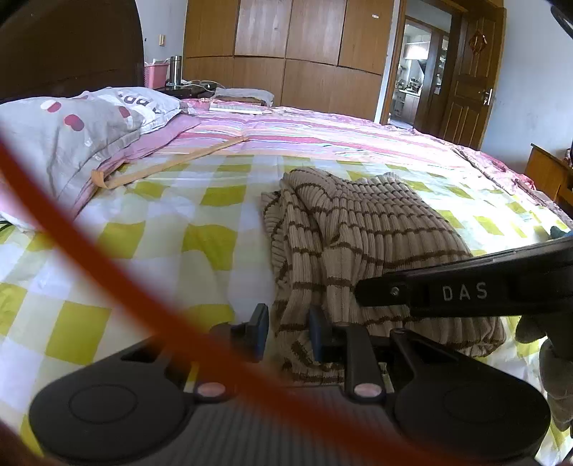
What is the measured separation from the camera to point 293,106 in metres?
1.984

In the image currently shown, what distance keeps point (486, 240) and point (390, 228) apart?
0.262 metres

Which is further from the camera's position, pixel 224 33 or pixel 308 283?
pixel 224 33

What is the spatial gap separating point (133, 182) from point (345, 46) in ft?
6.959

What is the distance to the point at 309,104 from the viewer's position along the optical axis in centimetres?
197.6

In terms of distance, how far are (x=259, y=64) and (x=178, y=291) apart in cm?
215.9

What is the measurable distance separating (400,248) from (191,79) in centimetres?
229.5

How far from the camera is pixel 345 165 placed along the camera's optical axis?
0.498 meters

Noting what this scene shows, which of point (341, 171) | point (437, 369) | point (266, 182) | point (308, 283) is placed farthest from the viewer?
point (341, 171)

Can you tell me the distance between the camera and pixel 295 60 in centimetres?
173.6

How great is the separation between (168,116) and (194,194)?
0.409 m

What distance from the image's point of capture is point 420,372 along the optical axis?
6.3 cm

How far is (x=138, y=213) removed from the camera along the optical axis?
0.886 feet

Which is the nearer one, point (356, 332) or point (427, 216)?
point (356, 332)

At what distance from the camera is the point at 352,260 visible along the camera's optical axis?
173 mm

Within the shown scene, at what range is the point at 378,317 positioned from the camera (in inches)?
6.16

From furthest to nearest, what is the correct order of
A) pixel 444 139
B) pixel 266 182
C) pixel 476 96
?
pixel 444 139 > pixel 476 96 > pixel 266 182

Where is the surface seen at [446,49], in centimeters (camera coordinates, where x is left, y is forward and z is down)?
(-232.0, 258.7, -294.1)

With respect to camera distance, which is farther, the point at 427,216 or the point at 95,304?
the point at 427,216

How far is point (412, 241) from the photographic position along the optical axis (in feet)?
0.625

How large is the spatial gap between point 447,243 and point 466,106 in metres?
2.912

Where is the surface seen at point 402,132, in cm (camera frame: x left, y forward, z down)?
(-50.7, 103.8, -51.8)

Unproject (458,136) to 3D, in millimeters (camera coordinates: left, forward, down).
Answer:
(-1812, 2256, -1199)
